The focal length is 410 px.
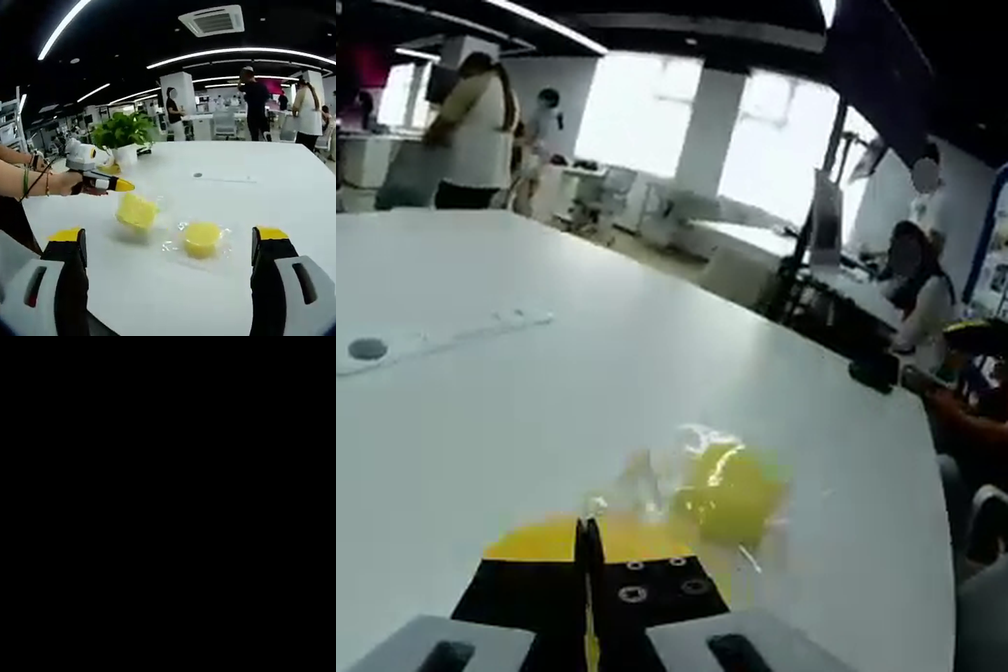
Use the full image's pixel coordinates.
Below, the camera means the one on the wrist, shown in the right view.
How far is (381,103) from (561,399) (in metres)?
6.960

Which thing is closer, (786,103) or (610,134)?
(786,103)

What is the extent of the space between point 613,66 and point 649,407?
5976mm

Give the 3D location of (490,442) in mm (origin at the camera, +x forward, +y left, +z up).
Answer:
(280, 135, -82)

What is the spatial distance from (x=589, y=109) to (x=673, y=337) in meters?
5.711

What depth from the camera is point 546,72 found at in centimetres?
524.5

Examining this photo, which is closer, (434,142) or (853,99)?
(853,99)

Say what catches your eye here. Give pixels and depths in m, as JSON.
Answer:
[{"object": "round block", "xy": [731, 491], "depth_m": 0.272}]

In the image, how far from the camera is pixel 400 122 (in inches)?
182.18

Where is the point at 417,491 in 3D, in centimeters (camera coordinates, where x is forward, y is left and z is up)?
(21.2, 15.7, -10.3)

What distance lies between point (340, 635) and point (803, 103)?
210.70 inches

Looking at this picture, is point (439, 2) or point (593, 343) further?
point (439, 2)

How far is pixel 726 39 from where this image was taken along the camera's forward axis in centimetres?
372.9

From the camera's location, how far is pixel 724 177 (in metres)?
4.763

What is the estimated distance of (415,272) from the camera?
0.509m

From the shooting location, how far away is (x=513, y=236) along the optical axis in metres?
0.834

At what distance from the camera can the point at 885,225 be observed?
13.290 ft

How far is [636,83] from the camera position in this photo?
15.926ft
